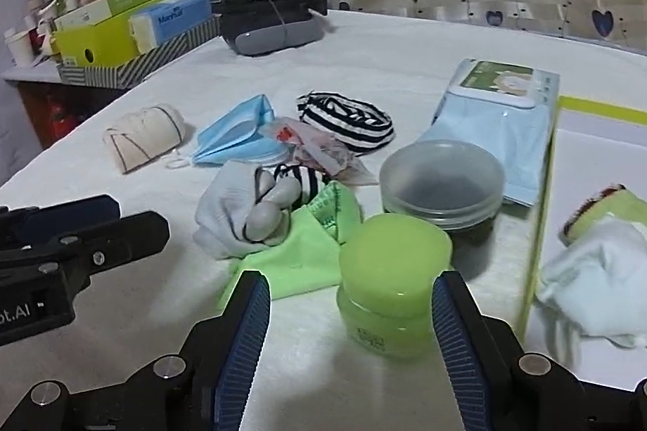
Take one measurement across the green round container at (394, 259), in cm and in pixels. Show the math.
True span ≈ 6.9 cm
Edge pixels: (373, 351), (405, 215)
Apparent span = √((405 - 373)² + (351 - 215)²) = 140 px
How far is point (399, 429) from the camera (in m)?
0.17
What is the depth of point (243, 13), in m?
0.57
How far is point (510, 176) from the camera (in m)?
0.26
